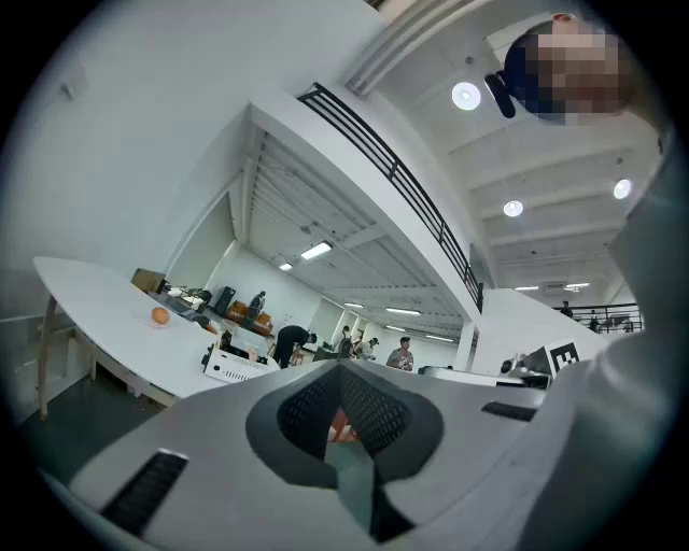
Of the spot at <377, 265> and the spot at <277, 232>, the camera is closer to the spot at <377, 265>.
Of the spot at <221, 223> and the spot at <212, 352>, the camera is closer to the spot at <212, 352>.
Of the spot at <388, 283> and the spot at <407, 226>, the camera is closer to the spot at <407, 226>.
